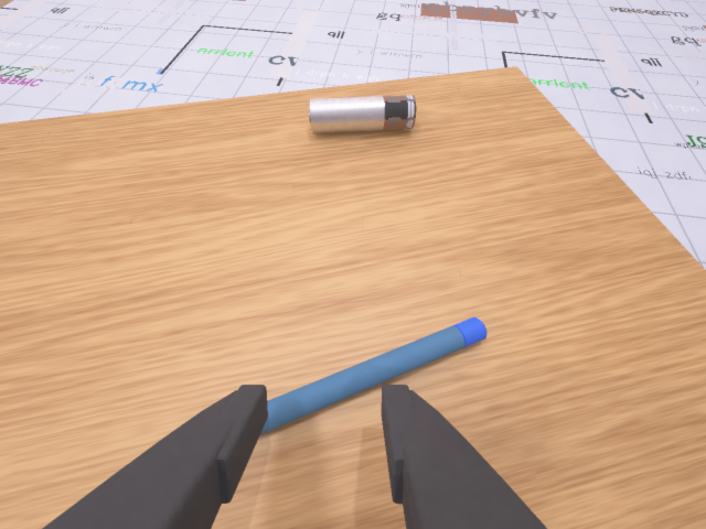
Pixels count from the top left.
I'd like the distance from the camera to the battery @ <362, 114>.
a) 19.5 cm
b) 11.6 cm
a) 19.5 cm

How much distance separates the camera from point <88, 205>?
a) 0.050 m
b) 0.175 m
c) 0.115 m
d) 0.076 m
b) 0.175 m

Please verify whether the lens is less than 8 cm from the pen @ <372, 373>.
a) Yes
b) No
b) No

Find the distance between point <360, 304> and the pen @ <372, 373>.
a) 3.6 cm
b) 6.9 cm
a) 3.6 cm

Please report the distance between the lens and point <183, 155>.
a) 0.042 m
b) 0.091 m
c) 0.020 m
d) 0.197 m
d) 0.197 m

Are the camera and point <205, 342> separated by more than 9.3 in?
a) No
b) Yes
a) No

